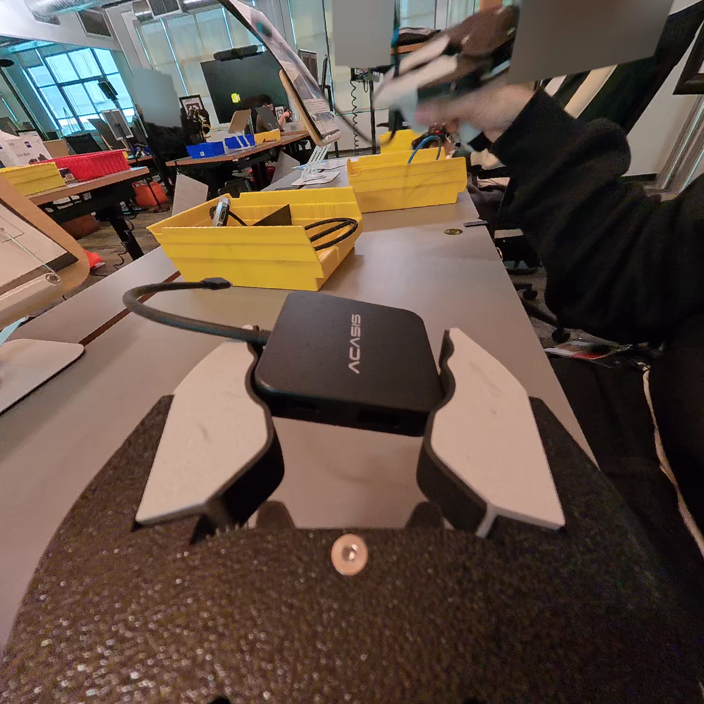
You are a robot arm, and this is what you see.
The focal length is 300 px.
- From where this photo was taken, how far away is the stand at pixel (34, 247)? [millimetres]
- 337 millimetres.
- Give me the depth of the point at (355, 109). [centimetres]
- 429.3 centimetres.
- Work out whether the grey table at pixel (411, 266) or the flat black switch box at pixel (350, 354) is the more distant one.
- The grey table.
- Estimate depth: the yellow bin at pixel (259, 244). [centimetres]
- 42.2 centimetres.
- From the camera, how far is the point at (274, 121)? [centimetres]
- 402.7 centimetres.
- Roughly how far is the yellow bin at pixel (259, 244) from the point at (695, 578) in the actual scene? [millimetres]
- 521 millimetres.
